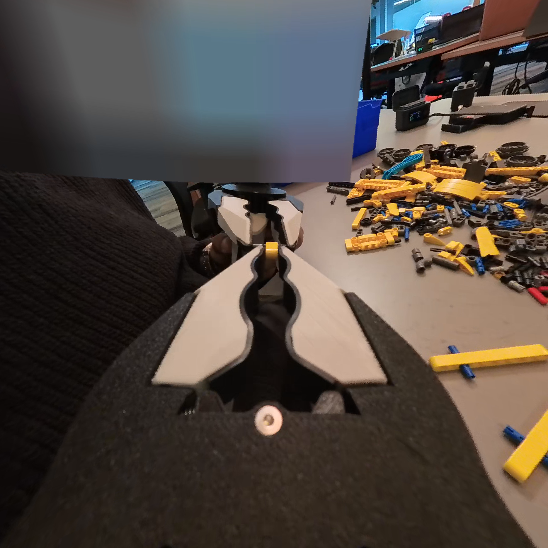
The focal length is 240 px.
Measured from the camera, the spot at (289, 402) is 0.18 m away.
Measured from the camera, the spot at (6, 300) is 0.13 m away.
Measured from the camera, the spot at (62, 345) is 0.14 m away.
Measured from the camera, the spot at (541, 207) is 0.26 m away.
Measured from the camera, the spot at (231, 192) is 0.25 m away.
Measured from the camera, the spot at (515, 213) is 0.27 m away.
